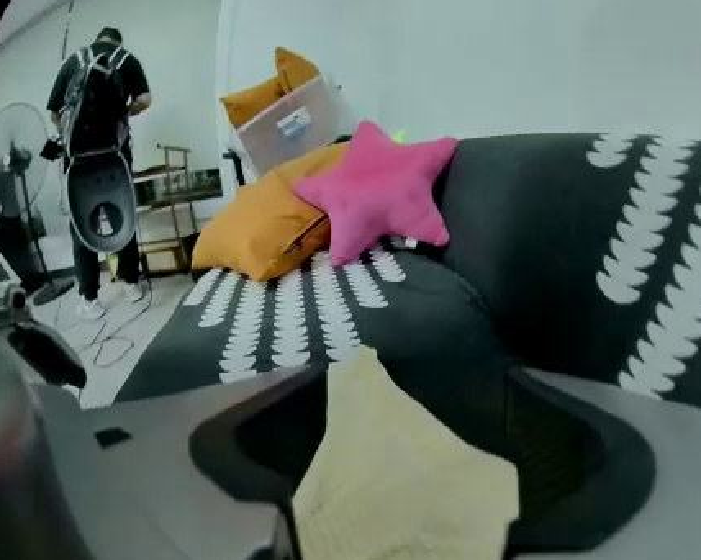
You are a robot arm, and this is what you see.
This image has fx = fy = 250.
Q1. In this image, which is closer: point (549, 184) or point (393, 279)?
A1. point (549, 184)

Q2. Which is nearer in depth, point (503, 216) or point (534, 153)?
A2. point (534, 153)

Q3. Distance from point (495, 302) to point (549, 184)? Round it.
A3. approx. 18 cm

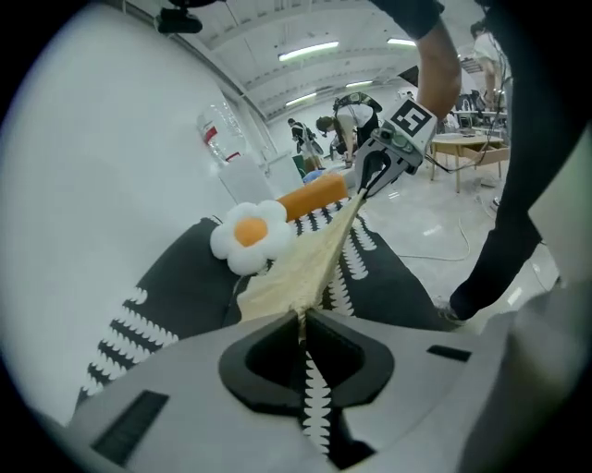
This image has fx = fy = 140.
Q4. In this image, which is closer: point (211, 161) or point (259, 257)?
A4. point (259, 257)

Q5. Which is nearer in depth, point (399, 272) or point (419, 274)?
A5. point (399, 272)

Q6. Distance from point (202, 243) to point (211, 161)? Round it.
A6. approx. 71 cm

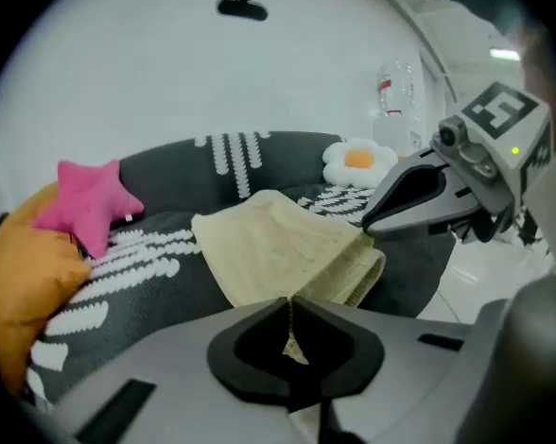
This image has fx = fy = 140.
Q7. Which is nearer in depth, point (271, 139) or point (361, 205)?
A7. point (361, 205)

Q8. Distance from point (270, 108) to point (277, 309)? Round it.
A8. approx. 77 cm

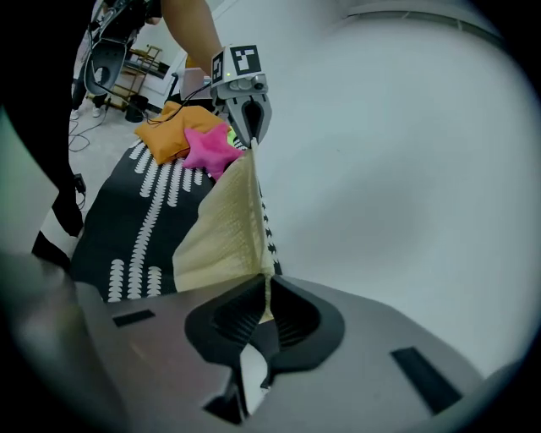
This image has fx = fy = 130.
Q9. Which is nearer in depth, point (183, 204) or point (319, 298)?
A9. point (319, 298)

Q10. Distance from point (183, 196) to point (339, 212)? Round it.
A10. approx. 68 cm

